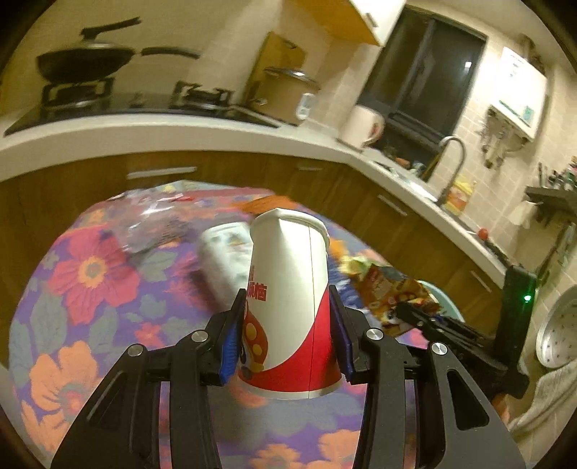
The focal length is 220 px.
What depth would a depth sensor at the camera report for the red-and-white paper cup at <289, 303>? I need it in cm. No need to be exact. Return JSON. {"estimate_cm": 9}
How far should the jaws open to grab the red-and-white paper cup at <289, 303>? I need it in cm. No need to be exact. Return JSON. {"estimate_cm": 4}
